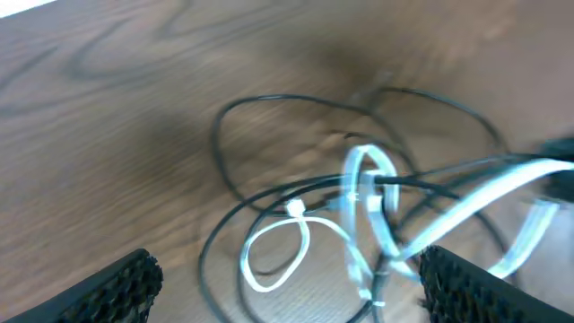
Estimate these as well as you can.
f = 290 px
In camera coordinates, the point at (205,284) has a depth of 0.269 m.
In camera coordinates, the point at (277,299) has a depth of 0.276 m.
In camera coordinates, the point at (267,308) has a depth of 0.272 m.
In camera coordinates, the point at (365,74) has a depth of 0.393 m.
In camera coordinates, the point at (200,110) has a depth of 0.329 m.
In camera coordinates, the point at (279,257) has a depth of 0.290 m.
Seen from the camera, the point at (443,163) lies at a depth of 0.365 m.
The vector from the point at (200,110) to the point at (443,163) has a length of 0.303 m.
